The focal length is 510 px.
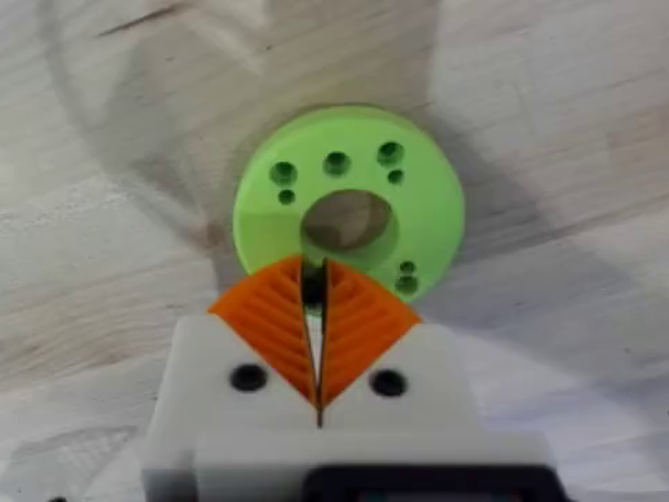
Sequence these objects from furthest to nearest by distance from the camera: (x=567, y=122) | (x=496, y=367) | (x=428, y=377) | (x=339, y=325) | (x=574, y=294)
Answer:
(x=496, y=367) > (x=574, y=294) > (x=567, y=122) > (x=339, y=325) > (x=428, y=377)

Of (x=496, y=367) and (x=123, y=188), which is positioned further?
(x=496, y=367)

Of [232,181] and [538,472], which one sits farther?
[232,181]

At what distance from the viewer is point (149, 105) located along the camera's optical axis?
0.186m

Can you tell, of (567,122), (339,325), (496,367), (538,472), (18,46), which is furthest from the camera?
(496,367)

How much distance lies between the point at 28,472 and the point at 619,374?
1.086 feet

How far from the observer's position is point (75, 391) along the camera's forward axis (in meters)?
0.258

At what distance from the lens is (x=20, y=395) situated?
0.258 metres

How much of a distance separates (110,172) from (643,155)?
211mm

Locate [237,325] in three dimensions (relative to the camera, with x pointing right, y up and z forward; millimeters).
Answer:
(-28, -21, 144)

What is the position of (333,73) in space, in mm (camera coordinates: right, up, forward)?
(0, 64, 184)

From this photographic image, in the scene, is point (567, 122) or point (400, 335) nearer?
point (400, 335)

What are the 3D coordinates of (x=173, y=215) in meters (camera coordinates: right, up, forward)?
(-0.067, 0.015, 0.209)

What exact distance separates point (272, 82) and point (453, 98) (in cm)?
6.7

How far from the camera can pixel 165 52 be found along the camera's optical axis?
17.6 centimetres

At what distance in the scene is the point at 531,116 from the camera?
197 mm

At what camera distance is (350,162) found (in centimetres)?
18.1

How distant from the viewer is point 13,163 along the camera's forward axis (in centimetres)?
19.4

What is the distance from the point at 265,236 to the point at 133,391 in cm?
12.5

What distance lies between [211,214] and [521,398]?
7.41 inches

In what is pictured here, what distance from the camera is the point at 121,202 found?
0.673 ft

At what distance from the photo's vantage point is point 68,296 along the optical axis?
0.746 ft

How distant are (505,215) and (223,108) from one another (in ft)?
0.403
